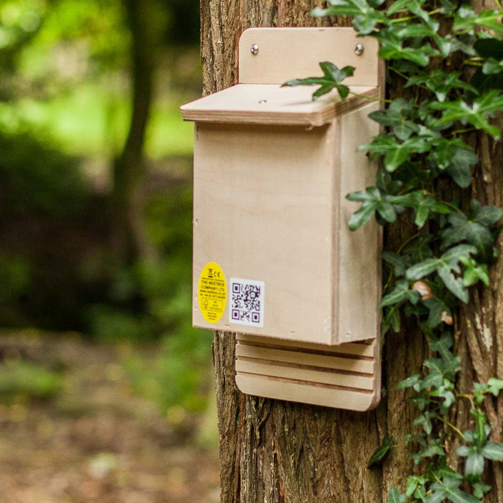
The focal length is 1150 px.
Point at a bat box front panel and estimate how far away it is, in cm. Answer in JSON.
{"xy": [267, 227], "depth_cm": 118.6}
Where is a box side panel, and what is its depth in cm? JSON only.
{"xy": [361, 239], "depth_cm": 118.0}
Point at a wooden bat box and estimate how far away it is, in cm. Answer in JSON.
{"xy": [289, 218], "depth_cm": 117.3}
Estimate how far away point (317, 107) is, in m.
1.134
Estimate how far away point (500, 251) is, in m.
1.170
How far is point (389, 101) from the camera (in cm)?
116.5
